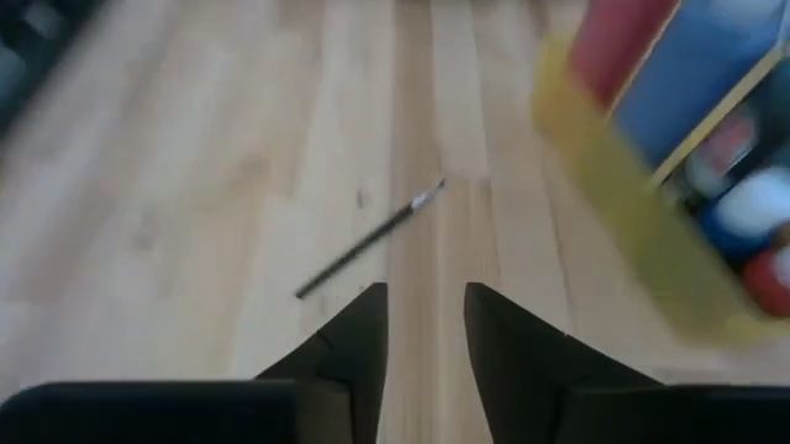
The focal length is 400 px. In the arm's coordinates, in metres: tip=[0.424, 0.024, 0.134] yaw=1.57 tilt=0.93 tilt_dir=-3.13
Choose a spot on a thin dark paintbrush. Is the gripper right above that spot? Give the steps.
Thin dark paintbrush: pixel (399, 217)
Where the gripper would land: (419, 396)
Gap right in the picture ≈ -0.012 m
Gap up in the picture ≈ 0.124 m
Picture right, in the arm's axes = (cos(yaw), sin(yaw)) = (cos(1.57), sin(1.57)) = (0.001, 1.000)
Picture up, in the arm's axes = (-sin(yaw), cos(yaw)) = (-1.000, 0.001)
Move = gap right × picture right + gap up × picture up = -0.012 × (0.001, 1.000) + 0.124 × (-1.000, 0.001) = (-0.124, -0.012) m
Target = tip + move = (0.424, 0.024) + (-0.124, -0.012) = (0.300, 0.012) m
Distance to move = √((-0.124)² + (-0.012)²) = 0.125 m
Lined up (within 0.02 m)? 0.125 ≥ 0.02, so no
